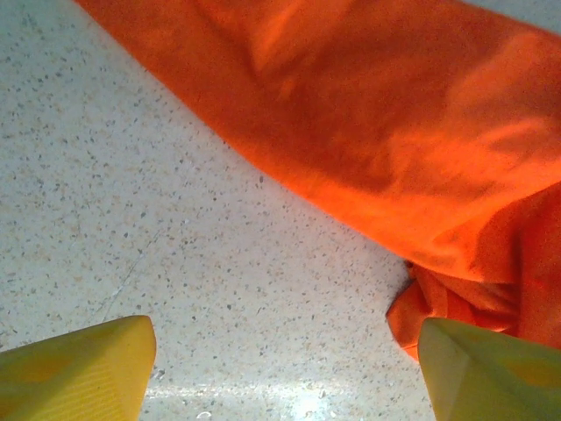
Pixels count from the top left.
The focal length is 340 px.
Input: What tool-frame translation puts the tip on the orange fabric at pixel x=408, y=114 in m? Answer in a sentence.
Output: To bring the fingertips to the orange fabric, the gripper must move 0.082 m to the right, 0.026 m up and 0.168 m forward.
